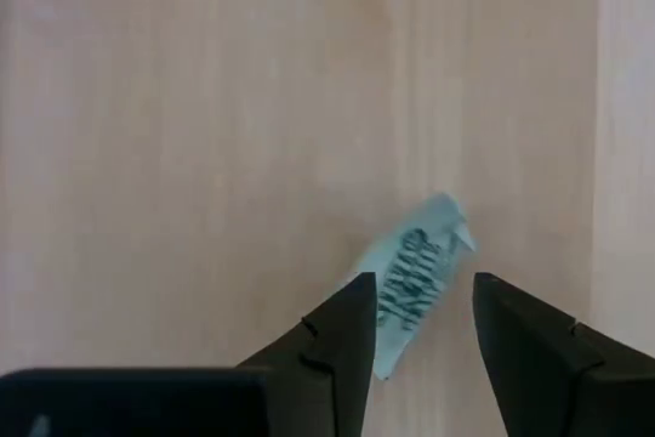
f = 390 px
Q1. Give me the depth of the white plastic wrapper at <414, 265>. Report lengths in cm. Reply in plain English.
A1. About 12.2 cm from the camera.

